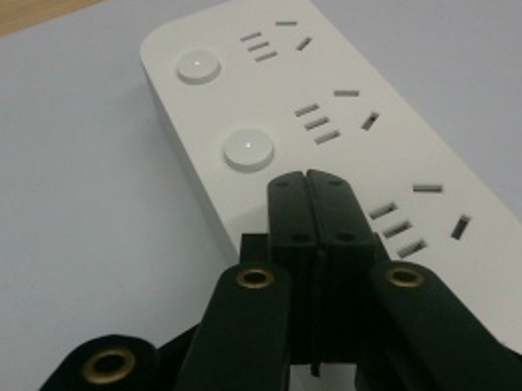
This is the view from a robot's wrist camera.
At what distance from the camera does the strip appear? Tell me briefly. About 0.108 meters.
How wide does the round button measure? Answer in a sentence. It's about 0.014 meters across.
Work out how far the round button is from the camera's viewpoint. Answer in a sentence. It's about 0.127 meters away.
